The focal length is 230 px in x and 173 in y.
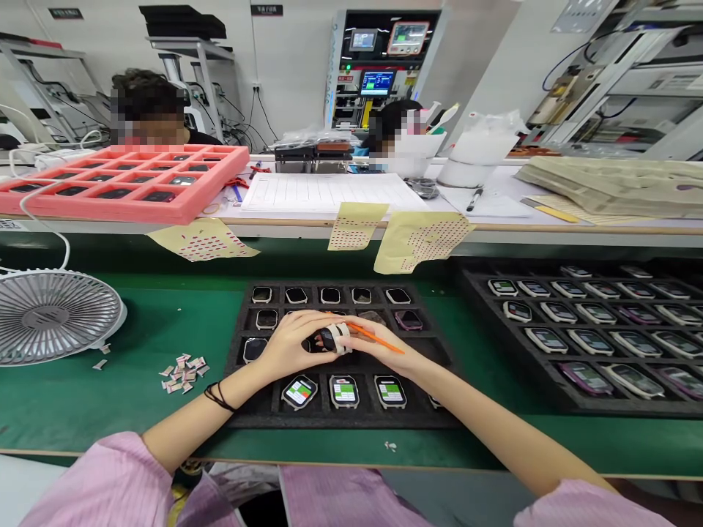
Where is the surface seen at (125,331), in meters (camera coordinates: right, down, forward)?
(-0.420, 0.171, 0.351)

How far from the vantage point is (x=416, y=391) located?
0.367 metres

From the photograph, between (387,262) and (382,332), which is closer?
(382,332)

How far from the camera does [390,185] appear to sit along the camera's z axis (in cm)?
47.3

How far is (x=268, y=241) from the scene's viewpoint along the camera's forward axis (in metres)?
0.684

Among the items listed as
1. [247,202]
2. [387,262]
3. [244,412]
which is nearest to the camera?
[244,412]

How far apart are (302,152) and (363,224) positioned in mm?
271

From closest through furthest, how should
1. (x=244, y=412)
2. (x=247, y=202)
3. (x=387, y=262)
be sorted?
(x=244, y=412) < (x=247, y=202) < (x=387, y=262)

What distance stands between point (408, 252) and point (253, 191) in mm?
307

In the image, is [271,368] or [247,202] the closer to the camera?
[271,368]

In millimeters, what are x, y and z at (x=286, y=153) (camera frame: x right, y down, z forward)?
(-133, -303, 468)

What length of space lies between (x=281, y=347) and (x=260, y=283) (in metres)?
0.235

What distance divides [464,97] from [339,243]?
3070mm

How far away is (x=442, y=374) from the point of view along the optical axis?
1.007 feet

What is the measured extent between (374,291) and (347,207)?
0.276 meters

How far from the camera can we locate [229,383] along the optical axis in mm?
268

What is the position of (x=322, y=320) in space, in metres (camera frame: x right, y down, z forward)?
(-0.039, 0.100, 0.312)

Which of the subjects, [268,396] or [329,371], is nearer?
[268,396]

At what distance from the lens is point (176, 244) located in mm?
348

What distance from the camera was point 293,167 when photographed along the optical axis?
56.3cm

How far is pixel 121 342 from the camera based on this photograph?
333 mm

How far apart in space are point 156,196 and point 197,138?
98.9 centimetres

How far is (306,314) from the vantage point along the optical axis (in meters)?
0.321
